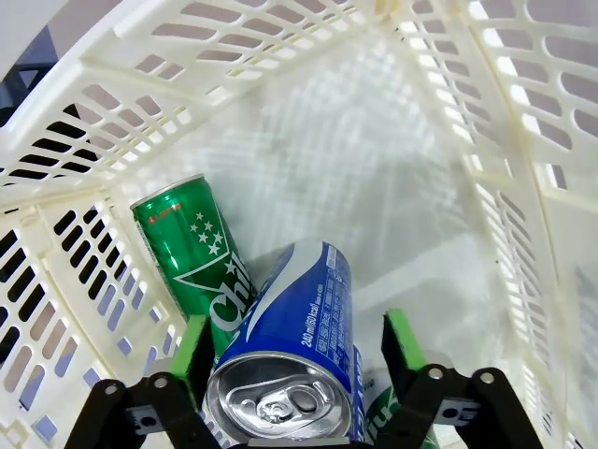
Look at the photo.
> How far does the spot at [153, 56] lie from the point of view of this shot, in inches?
4.2 in
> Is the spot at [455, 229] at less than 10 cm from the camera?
no
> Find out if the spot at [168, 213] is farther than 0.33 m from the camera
no
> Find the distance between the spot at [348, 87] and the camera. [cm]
19.7 cm
